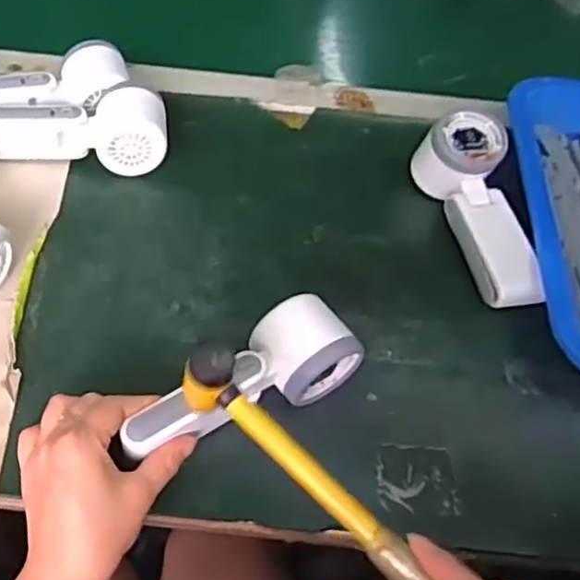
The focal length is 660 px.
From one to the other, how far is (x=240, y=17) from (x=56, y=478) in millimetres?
851

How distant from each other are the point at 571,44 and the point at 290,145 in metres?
0.678

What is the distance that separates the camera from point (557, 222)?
578 millimetres

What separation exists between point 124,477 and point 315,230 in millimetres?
286

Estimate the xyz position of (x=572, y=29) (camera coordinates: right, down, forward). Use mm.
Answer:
(385, -366, 1129)

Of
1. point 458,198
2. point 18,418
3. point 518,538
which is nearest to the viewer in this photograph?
point 18,418

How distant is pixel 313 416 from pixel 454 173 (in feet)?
0.831

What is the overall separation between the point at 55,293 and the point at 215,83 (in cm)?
28.8

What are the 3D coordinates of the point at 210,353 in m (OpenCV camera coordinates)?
(-0.041, 0.033, 0.329)

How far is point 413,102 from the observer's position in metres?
0.664

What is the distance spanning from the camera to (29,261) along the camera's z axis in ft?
1.559

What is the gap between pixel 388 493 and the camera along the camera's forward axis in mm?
435

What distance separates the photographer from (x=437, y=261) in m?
0.576

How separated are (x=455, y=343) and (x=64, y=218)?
0.315 m

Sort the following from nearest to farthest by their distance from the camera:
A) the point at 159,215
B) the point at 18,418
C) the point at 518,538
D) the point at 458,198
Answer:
1. the point at 18,418
2. the point at 518,538
3. the point at 159,215
4. the point at 458,198

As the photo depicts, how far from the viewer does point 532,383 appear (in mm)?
516

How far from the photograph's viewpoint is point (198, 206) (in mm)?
560

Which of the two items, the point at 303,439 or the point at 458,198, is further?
the point at 458,198

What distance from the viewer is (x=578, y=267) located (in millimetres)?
575

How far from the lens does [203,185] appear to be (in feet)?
1.893

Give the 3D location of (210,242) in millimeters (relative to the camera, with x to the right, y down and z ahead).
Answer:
(-68, -36, 538)

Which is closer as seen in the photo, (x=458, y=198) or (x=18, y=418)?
(x=18, y=418)
